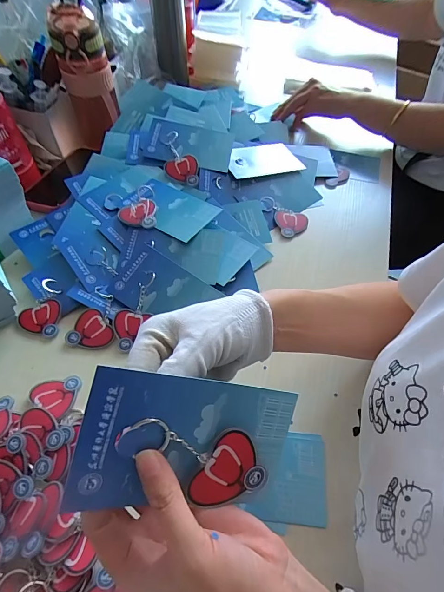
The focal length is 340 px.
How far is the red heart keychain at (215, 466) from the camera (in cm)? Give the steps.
Endpoints: (116, 450), (265, 470)
Physical size ~ 9.0 cm
Size in pixels = sqrt((265 - 116)**2 + (470 - 450)**2) = 150 px
Depth = focal length * physical size / size in pixels = 340 * 9.0 / 150 = 20.4 cm
